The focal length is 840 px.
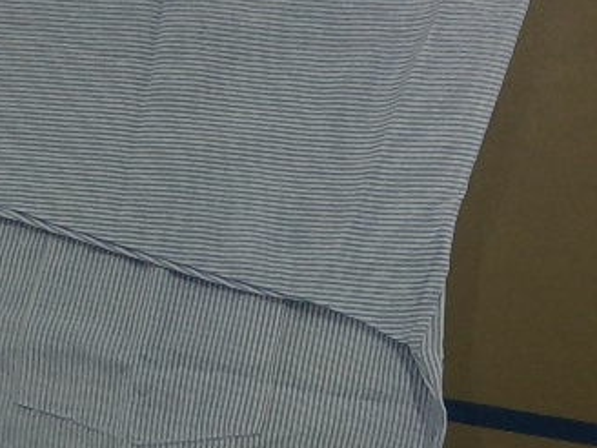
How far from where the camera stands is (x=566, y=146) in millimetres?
404

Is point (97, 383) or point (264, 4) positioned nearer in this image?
point (97, 383)

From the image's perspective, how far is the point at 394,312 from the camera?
0.38 meters

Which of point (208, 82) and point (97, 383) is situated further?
point (208, 82)

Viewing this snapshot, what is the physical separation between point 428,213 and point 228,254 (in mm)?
92

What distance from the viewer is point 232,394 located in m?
0.38

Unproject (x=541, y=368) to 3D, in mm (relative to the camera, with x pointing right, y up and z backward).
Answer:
(109, -65, -386)

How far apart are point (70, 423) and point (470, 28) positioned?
25.8cm

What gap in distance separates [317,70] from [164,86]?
73 millimetres

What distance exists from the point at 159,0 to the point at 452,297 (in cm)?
19.7

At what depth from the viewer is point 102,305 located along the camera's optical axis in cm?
37.6

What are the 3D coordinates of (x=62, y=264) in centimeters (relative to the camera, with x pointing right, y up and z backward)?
(-10.8, -1.9, -37.9)

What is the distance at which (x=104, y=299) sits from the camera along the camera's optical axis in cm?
37.6

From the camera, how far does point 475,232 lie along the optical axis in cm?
39.6

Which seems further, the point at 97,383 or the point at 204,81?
the point at 204,81

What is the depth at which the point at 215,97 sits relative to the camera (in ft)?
1.30

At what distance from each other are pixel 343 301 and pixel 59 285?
0.425 feet

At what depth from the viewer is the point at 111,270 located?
37.9cm

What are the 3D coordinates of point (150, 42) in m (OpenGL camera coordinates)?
(-0.071, 0.087, -0.401)

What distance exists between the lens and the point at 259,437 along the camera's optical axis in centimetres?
37.1

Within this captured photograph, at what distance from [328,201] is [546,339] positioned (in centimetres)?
11.6
